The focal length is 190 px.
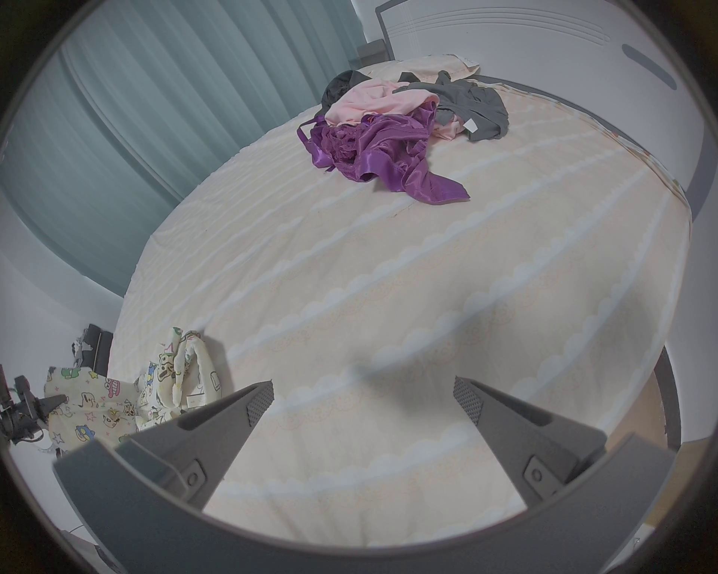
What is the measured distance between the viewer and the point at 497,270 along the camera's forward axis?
5.90 inches

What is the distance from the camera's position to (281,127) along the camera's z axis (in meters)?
0.729

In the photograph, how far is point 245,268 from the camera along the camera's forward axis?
266 millimetres

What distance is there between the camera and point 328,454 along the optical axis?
0.410 ft

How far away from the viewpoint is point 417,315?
15.7 cm

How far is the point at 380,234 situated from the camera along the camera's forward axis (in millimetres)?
212

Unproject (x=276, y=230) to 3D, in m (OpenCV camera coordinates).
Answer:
(-0.129, -0.090, 0.284)

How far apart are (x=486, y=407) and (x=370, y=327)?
0.366ft

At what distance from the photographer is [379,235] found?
0.212 m

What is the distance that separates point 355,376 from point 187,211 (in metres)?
0.975

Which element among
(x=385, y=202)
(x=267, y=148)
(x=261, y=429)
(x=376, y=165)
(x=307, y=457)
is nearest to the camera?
(x=307, y=457)

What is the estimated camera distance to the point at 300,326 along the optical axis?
0.625 feet

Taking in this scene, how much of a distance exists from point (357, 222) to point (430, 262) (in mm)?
106

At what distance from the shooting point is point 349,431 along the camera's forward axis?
130mm

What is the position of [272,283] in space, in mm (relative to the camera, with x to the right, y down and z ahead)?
(-108, -5, 231)

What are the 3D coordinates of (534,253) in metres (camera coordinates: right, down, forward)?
(0.168, -0.032, 0.143)

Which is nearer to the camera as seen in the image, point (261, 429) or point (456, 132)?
point (261, 429)

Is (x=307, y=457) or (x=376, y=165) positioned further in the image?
(x=376, y=165)

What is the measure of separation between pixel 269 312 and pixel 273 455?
0.488ft

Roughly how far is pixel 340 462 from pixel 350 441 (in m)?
0.021

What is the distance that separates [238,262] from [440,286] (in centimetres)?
29.5

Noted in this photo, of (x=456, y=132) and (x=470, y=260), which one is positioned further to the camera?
(x=456, y=132)

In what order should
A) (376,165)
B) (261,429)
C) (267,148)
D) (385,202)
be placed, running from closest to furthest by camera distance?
(261,429) → (376,165) → (385,202) → (267,148)
